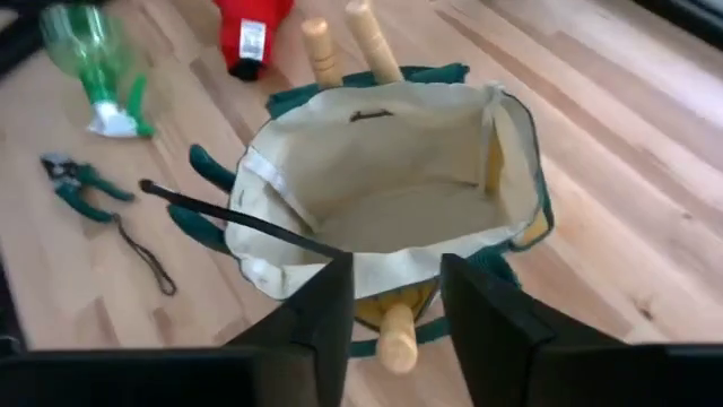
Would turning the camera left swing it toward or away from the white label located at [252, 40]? toward
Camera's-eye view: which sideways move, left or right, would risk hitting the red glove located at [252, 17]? left
